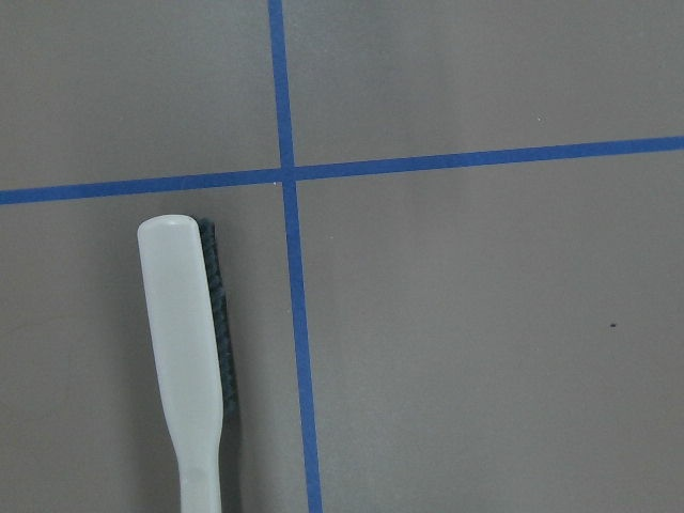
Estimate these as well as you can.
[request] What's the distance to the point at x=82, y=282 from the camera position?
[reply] roughly 14.1in
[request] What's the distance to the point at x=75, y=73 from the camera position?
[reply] roughly 14.0in
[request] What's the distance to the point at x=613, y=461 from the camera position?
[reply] roughly 14.5in
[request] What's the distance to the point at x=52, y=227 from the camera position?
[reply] roughly 14.0in
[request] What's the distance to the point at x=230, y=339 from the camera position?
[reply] roughly 14.2in
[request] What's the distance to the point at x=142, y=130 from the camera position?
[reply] roughly 14.1in
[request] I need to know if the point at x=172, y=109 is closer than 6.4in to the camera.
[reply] no
